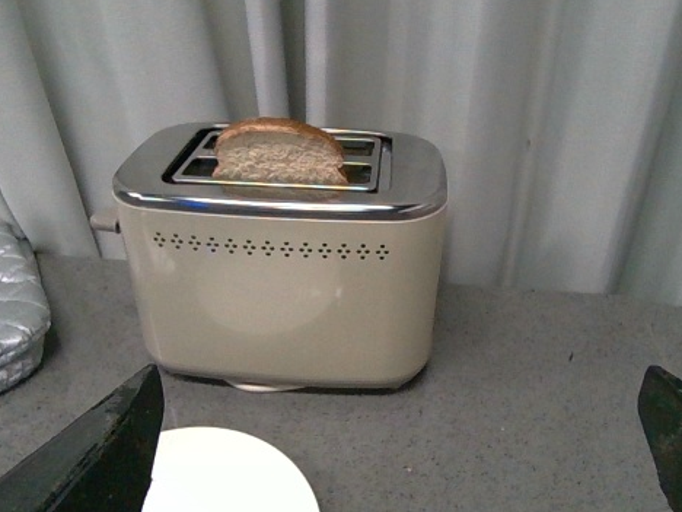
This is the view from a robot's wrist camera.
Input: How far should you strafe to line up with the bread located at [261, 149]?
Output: 2.6 in to the left
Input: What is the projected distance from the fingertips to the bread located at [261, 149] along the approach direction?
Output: 12.3 in
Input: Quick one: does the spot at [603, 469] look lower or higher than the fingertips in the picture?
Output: lower
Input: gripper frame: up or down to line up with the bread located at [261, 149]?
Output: down
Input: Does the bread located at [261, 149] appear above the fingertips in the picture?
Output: yes
